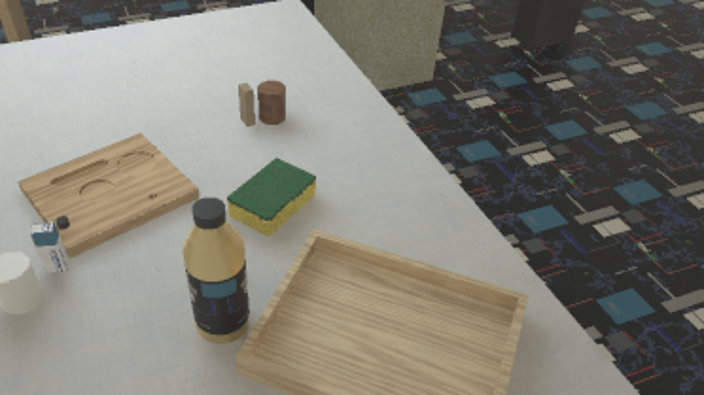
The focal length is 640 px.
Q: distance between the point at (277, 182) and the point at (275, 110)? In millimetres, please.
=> 173 mm
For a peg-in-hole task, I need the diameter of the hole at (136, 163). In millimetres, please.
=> 52 mm
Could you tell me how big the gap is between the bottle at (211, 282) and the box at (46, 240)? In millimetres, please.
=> 171 mm
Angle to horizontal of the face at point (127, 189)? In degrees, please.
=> 0 degrees
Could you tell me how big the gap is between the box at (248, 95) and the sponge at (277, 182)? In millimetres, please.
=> 124 mm
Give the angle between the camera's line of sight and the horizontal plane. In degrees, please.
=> 41 degrees
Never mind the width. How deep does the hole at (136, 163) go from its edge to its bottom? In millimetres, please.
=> 3 mm
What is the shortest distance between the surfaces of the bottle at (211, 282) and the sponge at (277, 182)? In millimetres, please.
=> 107 mm
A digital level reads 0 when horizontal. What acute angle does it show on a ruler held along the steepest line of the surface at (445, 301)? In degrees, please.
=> 1 degree
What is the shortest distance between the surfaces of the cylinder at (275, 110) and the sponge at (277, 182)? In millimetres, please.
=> 121 mm
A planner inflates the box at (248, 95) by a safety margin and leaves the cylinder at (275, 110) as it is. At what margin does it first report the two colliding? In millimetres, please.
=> 10 mm
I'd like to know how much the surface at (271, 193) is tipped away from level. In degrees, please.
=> 0 degrees
